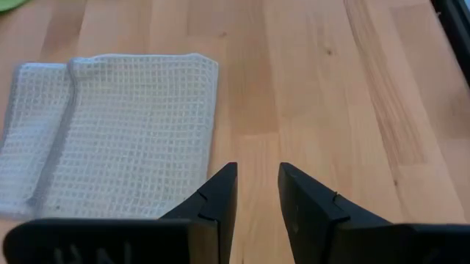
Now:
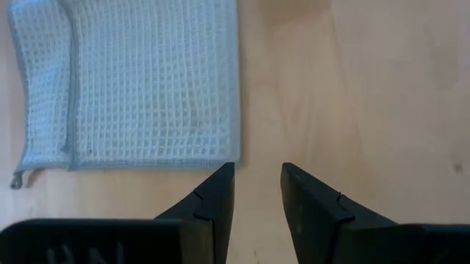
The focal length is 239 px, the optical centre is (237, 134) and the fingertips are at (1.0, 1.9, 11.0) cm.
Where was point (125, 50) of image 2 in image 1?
[117, 123]
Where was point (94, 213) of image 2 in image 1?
out of view
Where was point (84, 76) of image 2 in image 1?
[71, 138]
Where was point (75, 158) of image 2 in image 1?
[39, 212]
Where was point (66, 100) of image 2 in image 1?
[46, 155]
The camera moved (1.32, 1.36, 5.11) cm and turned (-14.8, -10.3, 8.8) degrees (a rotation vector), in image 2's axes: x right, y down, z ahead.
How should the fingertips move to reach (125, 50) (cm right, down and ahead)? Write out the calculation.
Match in image 1: (117, 123)
Lens distortion: small
With the camera's turn undone = (117, 123) rotated by (14.8, 10.3, -8.8) degrees = (159, 77)
Shift in x = 159 − 125 = 34 px
Pixels from centre = 159 − 237 = -78 px
Depth = (focal length × move right − pixels from centre × move ahead) / shift = (239 × 1.32 − (-78) × 5.11) / 34 = (315.48 − (-398.58)) / 34 = 714.06 / 34 = 21.0 cm
Right of the camera ≈ -10.0 cm
Down from the camera ≈ -7.4 cm
From the fingertips = (right, down, depth) − fingertips = (-10.0, -7.4, 21.0) − (1.0, 1.9, 11.0) = (-11.0, -9.3, 10.0) cm
Is that point where the fingertips would close? no
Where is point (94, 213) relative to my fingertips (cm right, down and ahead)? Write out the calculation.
Match in image 1: out of view, so can't triangulate
Depth by eye ≈ 21.0 cm
Right of the camera ≈ -12.7 cm
Down from the camera ≈ 7.1 cm
From the fingertips = (right, down, depth) − fingertips = (-12.7, 7.1, 21.0) − (1.0, 1.9, 11.0) = (-13.7, 5.2, 10.0) cm
Is that point where the fingertips would close? no
